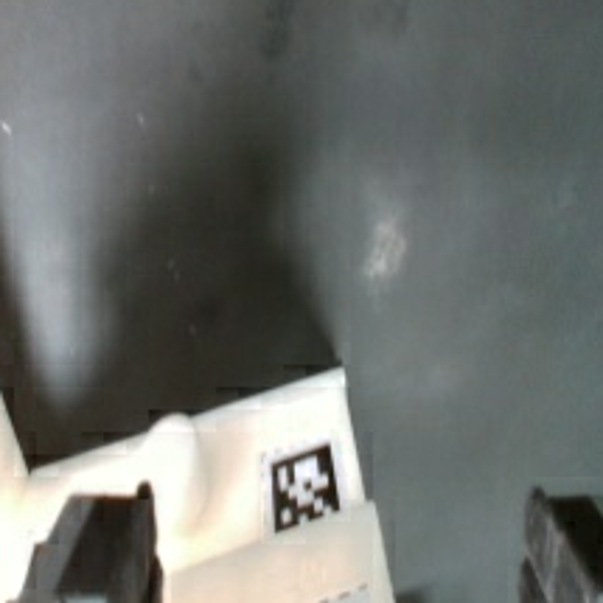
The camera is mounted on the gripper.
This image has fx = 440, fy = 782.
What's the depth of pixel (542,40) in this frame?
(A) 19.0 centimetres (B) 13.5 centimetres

B

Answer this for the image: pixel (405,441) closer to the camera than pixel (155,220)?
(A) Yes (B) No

B

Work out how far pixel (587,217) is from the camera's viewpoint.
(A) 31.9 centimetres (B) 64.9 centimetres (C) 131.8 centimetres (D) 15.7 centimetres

D

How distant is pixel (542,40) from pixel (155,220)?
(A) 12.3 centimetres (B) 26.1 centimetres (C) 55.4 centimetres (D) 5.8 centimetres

A

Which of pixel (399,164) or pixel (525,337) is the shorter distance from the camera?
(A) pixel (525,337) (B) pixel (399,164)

B

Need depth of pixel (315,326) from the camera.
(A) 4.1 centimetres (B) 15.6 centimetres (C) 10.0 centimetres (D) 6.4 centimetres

B

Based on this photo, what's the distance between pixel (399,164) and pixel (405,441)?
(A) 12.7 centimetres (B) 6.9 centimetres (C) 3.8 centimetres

B

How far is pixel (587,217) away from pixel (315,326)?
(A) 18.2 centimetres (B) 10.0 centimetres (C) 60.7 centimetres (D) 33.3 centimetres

B

